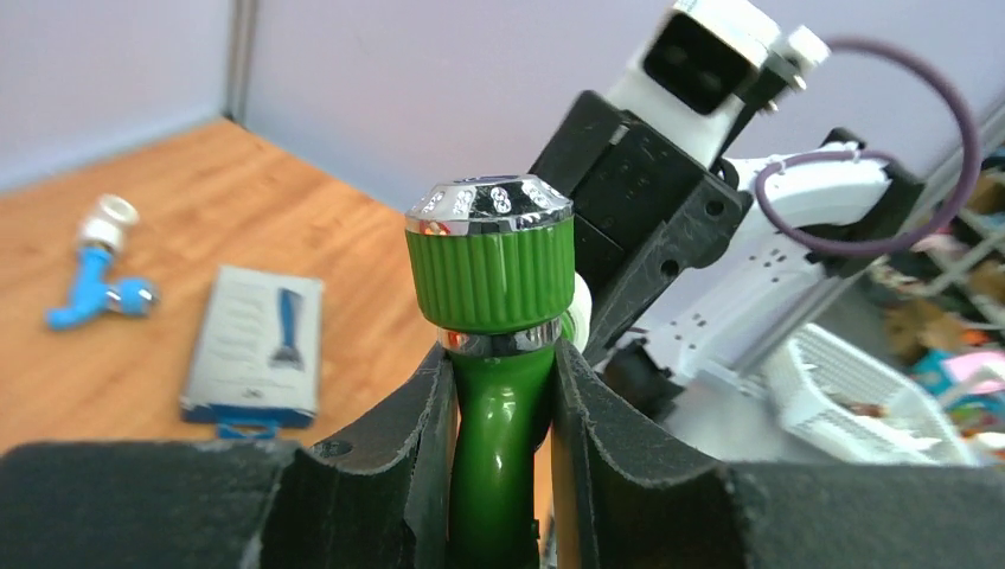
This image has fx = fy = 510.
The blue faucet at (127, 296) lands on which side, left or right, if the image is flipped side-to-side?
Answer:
right
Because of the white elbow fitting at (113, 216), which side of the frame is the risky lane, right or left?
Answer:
left
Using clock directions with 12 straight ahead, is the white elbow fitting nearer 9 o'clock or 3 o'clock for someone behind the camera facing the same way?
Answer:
9 o'clock
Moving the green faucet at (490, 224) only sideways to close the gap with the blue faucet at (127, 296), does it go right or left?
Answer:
left
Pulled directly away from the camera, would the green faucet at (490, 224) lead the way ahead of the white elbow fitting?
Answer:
no
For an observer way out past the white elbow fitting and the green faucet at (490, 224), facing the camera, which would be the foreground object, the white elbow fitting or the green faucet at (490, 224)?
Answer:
the white elbow fitting
